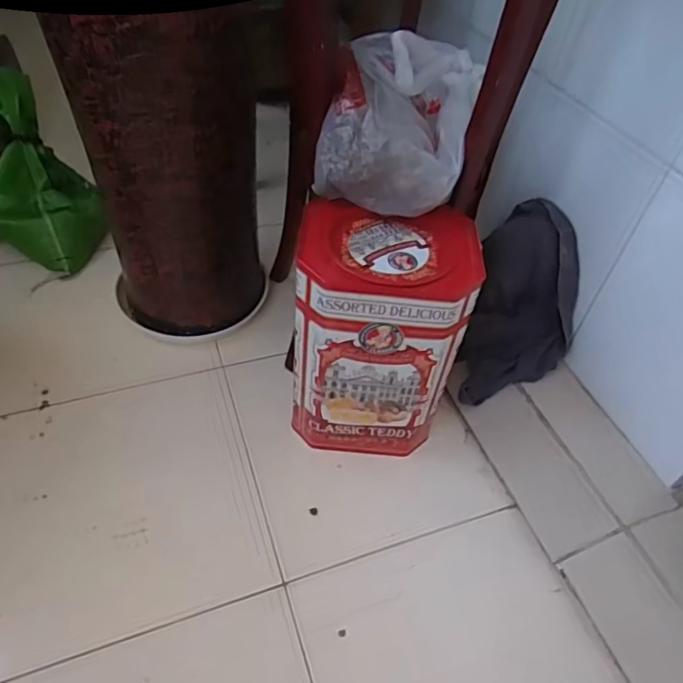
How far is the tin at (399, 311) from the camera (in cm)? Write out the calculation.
Endpoints: (383, 215), (383, 455)
Real size ≈ 27.2 cm
Apparent size = 455 − 215 = 240 px
Focal length ≈ 540 px
Depth = focal length × real size ÷ apparent size = 540 × 27.2 ÷ 240 = 61.2 cm
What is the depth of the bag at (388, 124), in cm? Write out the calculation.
Endpoints: (426, 38), (372, 212)
Real size ≈ 17.5 cm
Apparent size = √((426 − 372)² + (212 − 38)²) = 182 px
Depth = focal length × real size ÷ apparent size = 540 × 17.5 ÷ 182 = 51.9 cm
